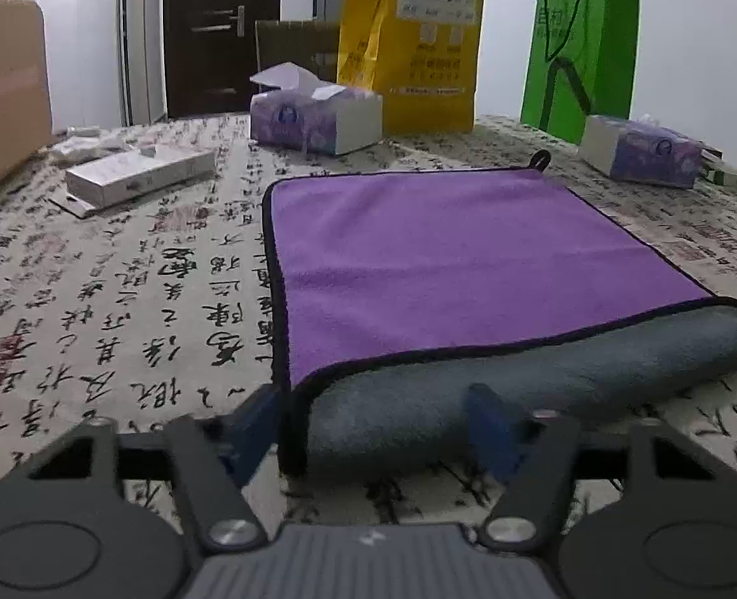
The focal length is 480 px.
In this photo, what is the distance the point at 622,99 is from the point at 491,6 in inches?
52.44

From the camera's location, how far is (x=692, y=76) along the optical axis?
772 mm

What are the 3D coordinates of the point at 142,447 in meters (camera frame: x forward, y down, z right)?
(0.087, 0.031, -0.047)

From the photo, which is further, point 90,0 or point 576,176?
point 90,0

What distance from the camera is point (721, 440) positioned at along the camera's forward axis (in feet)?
0.55

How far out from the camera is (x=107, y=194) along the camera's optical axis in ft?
1.19

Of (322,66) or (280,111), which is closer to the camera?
(280,111)

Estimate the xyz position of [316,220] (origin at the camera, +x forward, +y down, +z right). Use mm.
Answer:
(341, -57, -38)

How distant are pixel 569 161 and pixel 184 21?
4626 millimetres

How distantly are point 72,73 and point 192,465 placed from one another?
2.97 meters

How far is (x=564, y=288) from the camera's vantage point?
0.893 ft

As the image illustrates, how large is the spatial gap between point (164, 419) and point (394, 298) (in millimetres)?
135

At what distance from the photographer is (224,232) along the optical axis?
335mm

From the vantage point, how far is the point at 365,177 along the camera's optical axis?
422 mm

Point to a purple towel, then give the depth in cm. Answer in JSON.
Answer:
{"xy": [440, 260], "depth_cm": 29.7}

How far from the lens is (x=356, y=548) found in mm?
57

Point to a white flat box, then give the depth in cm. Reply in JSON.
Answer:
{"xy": [137, 172], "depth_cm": 38.6}

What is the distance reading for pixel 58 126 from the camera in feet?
7.39

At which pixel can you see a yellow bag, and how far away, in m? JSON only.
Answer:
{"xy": [416, 25], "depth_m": 0.517}

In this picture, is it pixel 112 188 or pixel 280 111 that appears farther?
pixel 280 111

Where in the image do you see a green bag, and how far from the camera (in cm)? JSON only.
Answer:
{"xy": [582, 56], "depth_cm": 59.9}
